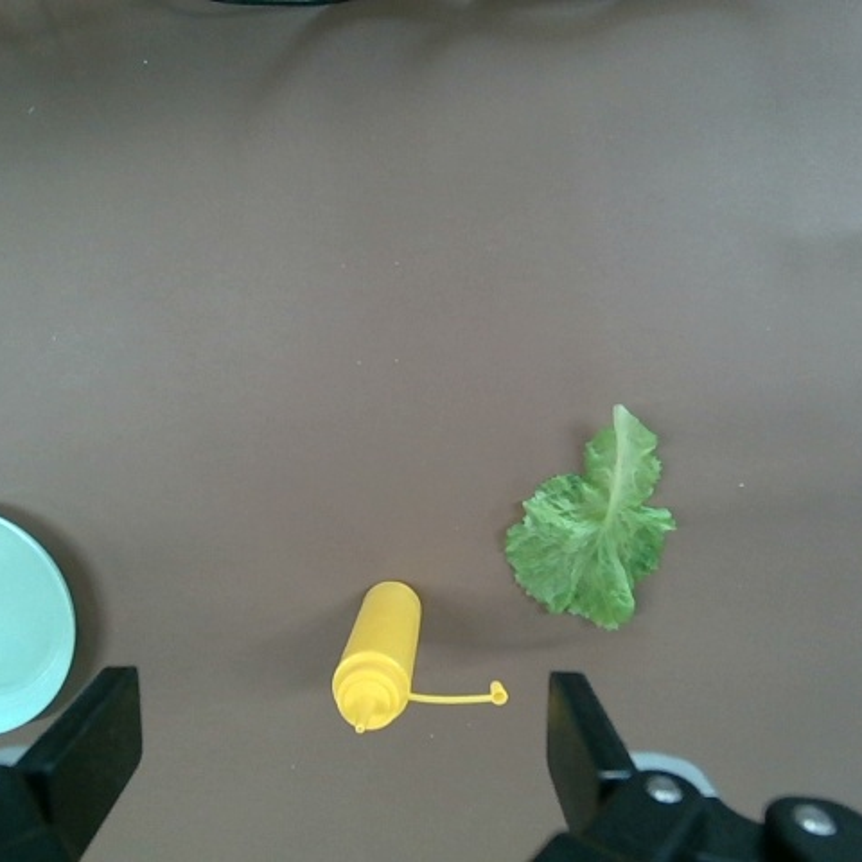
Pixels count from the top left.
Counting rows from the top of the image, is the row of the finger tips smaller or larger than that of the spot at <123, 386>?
larger

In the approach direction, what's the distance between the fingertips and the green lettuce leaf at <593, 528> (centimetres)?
35.2 centimetres

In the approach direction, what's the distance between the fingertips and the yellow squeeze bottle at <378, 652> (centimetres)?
25.2 centimetres

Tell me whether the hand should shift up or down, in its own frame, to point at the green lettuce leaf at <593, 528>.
down

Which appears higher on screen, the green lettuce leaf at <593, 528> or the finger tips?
the green lettuce leaf at <593, 528>

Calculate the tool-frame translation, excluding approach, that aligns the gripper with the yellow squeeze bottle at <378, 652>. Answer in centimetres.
right: 0.2 centimetres, down: 10.4 centimetres

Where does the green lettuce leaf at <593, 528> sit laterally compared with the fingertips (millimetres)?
right: 162 millimetres

